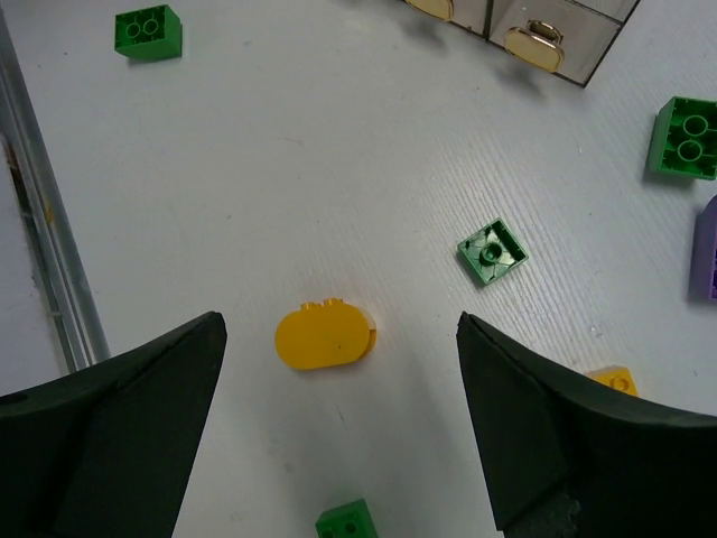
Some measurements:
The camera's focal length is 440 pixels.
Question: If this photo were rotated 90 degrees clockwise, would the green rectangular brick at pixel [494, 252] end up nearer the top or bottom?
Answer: Bottom

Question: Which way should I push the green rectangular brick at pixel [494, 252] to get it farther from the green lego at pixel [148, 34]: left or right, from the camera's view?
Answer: Right

